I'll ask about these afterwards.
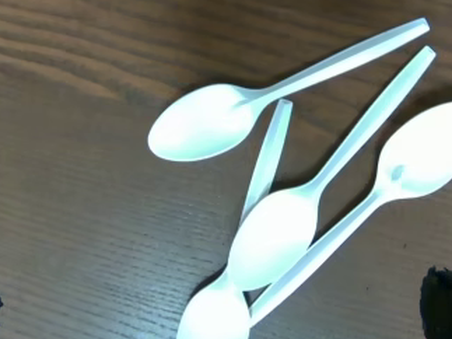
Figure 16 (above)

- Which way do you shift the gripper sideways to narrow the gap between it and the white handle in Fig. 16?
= right
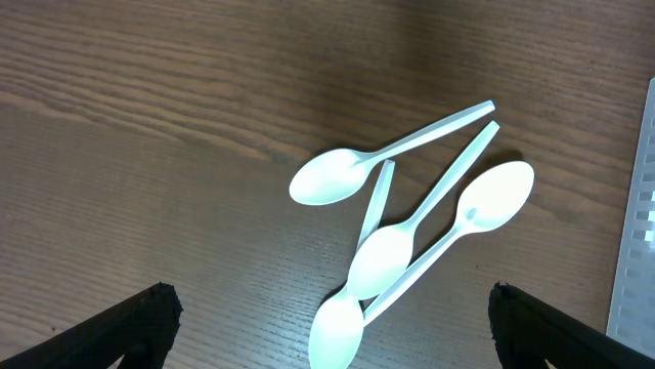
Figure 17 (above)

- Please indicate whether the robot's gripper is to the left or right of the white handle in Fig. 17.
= left
